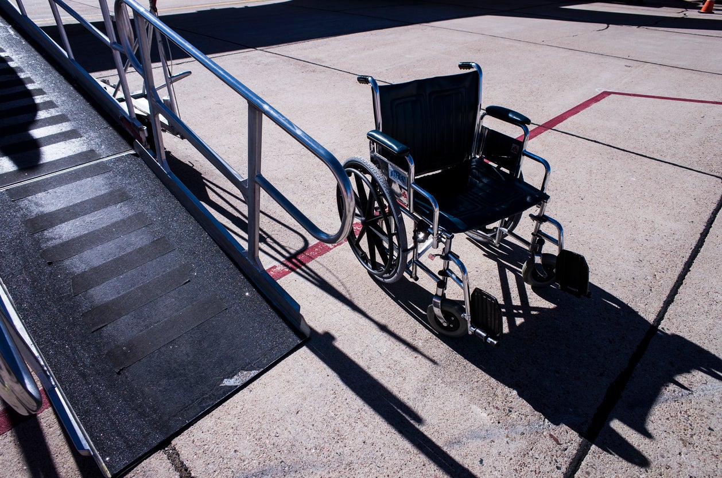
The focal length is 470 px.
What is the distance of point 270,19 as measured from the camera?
10805 millimetres

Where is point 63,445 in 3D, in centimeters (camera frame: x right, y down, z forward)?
(-130, 91, 204)

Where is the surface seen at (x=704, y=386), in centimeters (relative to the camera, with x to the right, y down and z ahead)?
(175, 75, 238)

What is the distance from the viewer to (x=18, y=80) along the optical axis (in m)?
3.91

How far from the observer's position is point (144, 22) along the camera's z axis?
264cm

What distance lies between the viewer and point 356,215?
3.03 m

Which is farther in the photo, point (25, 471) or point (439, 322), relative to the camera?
point (439, 322)

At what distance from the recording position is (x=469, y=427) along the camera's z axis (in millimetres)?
2182

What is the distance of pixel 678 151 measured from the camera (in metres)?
4.74

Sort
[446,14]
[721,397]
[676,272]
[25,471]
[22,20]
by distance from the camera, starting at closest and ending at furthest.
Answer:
[25,471], [721,397], [676,272], [22,20], [446,14]

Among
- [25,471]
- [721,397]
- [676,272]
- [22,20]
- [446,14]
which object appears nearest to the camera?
[25,471]

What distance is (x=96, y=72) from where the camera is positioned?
6.77 m

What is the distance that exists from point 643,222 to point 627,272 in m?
0.75

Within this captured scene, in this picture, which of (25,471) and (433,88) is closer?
(25,471)

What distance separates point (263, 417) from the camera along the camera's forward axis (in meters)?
2.20

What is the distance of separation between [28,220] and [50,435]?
4.24 ft

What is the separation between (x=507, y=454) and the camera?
2078mm

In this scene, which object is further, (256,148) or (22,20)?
(22,20)

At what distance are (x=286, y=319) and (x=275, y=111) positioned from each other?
43.8 inches

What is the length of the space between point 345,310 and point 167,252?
1100 mm

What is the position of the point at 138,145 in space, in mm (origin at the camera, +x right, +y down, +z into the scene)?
(-1560, -655, 3258)

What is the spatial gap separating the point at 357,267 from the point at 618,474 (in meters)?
1.83

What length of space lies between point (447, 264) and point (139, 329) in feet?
5.39
